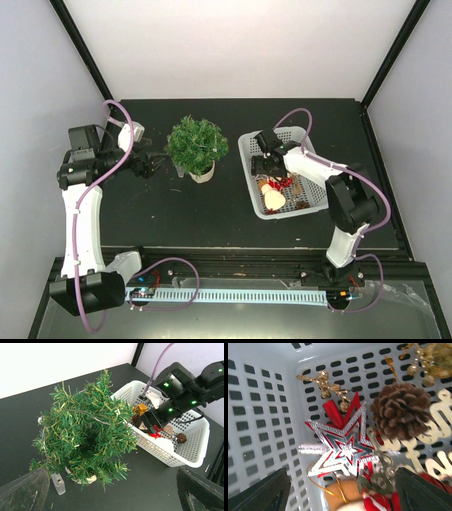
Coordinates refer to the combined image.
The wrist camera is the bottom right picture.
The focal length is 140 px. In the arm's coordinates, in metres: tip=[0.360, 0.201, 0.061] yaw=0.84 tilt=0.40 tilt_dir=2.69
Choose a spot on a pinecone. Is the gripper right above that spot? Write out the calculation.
Pinecone: pixel (401, 411)
Going straight down, the gripper lands at: (347, 458)
Offset right in the picture ≈ 0.041 m
Offset up in the picture ≈ 0.045 m
Picture right, in the arm's axes = (cos(yaw), sin(yaw)) = (cos(0.84), sin(0.84)) = (0.667, 0.745)
Picture up, in the arm's axes = (-sin(yaw), cos(yaw)) = (-0.745, 0.667)
Move = offset right · picture right + offset up · picture up = 0.041 · (0.667, 0.745) + 0.045 · (-0.745, 0.667) = (-0.006, 0.061) m
New position = tip + move = (0.360, 0.201) + (-0.006, 0.061) = (0.354, 0.262) m
Length of the move = √((-0.006)² + 0.061²) = 0.061 m
Lined up (within 0.02 m)? 0.061 ≥ 0.02, so no
